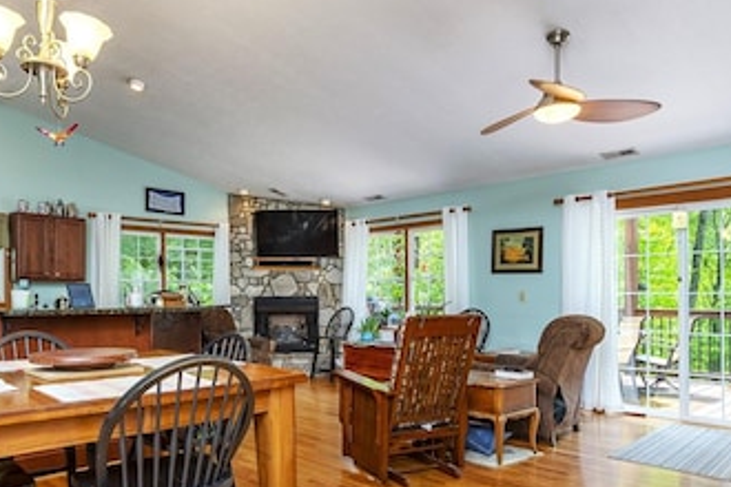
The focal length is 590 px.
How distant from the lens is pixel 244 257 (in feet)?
25.3

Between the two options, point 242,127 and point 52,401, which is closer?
point 52,401

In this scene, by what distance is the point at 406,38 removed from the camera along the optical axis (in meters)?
3.92

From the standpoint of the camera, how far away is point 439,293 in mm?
7318

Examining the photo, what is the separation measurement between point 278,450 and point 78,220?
5.18m

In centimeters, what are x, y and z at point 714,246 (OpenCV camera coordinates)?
(292, 6, 527)

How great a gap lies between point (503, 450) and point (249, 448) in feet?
5.95

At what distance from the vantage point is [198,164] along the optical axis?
6.92 metres

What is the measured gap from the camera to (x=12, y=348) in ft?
9.66

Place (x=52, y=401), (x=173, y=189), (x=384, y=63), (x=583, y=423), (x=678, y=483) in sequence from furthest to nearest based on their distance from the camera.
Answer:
(x=173, y=189)
(x=583, y=423)
(x=384, y=63)
(x=678, y=483)
(x=52, y=401)

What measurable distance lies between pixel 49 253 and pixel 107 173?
1221 mm

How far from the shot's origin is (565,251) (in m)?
5.86

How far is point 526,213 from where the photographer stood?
21.0 ft

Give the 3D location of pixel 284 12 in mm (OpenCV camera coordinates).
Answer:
(-519, -1414, 3785)

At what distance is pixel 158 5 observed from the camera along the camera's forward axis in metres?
3.87

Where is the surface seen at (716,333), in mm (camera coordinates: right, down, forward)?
(2968, 791, 5261)

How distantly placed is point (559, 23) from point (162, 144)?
4.42 m

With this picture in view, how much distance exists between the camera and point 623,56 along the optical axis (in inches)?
148

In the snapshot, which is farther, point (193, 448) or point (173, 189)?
point (173, 189)

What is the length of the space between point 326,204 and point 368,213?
59cm

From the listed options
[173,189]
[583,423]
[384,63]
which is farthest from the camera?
[173,189]

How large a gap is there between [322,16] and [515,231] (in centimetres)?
350
